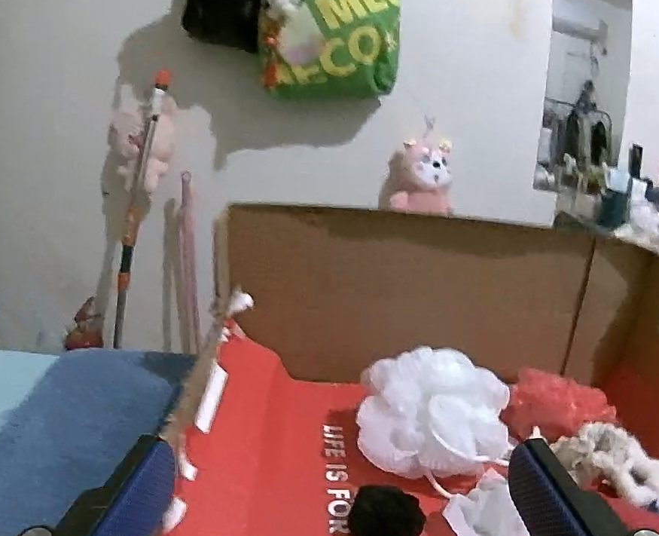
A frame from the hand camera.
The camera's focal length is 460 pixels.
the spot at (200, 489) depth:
8 in
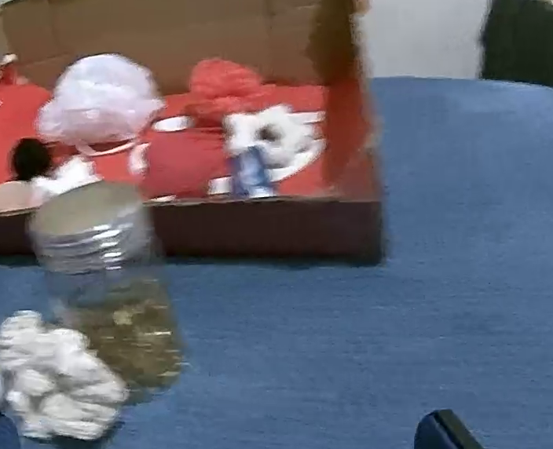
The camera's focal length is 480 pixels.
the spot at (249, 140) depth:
13 in
